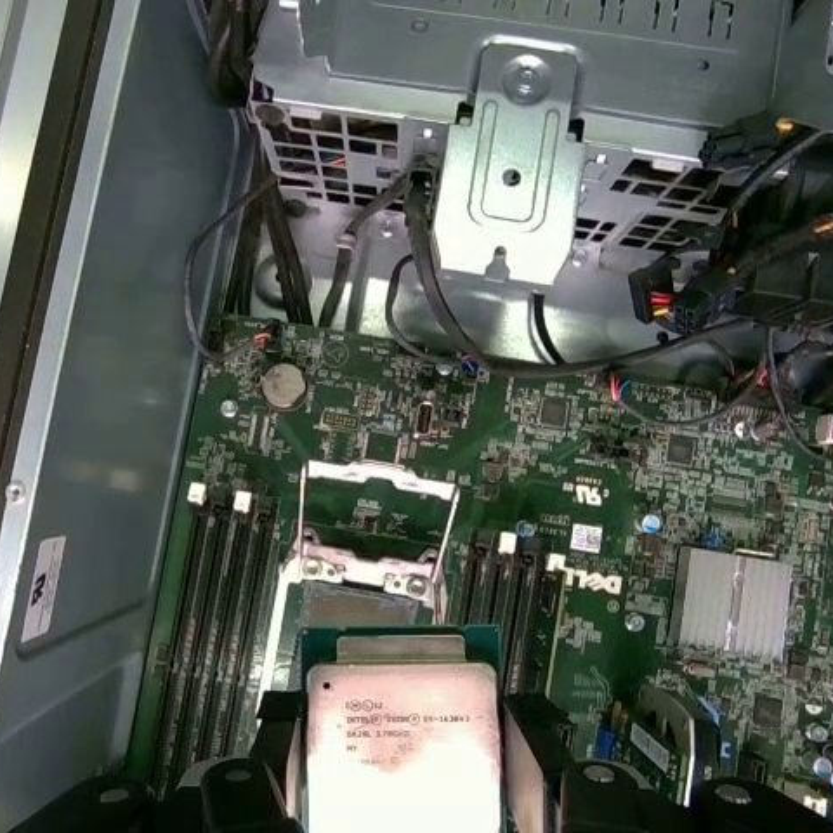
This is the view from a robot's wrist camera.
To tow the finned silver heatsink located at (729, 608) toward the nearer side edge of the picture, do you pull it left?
no
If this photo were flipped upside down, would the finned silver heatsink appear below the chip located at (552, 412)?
no
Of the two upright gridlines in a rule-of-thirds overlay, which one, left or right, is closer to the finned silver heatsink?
right
